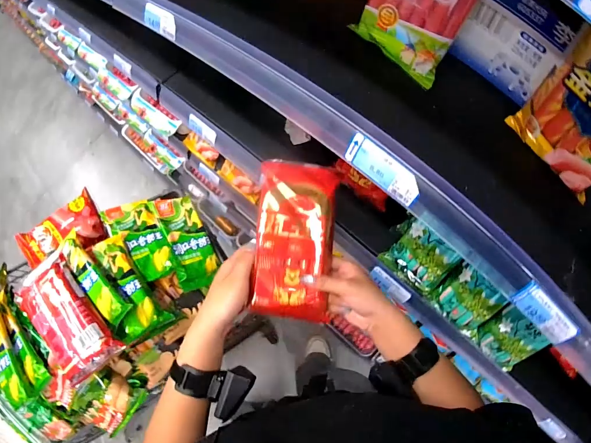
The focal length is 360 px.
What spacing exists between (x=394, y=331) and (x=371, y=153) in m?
0.223

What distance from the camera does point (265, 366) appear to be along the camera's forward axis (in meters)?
1.341

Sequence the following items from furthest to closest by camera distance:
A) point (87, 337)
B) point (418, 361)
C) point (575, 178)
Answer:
point (87, 337) > point (418, 361) > point (575, 178)

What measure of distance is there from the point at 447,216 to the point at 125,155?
5.379ft

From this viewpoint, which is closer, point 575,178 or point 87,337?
point 575,178

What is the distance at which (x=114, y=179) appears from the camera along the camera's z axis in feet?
5.182

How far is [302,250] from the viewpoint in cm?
45.9

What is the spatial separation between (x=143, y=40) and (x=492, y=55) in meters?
0.709

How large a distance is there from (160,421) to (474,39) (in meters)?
0.571

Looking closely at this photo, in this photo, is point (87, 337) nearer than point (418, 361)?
No

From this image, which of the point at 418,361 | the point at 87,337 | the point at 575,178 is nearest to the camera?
the point at 575,178

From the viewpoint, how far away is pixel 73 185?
5.207ft

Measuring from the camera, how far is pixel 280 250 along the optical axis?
45.7cm

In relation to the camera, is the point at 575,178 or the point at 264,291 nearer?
the point at 575,178

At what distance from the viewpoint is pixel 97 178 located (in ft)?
5.188

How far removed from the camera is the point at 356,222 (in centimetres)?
64.3

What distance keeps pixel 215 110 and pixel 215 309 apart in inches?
16.75

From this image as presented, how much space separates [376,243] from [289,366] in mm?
944

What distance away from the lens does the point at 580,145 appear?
27.8 centimetres

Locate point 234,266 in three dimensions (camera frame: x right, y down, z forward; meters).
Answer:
(-0.072, 0.053, 0.417)

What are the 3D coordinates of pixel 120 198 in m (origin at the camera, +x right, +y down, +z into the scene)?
(-0.811, -0.106, 1.525)

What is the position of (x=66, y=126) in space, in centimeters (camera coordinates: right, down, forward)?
(-134.0, -56.3, 174.5)

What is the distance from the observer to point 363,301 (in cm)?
42.7
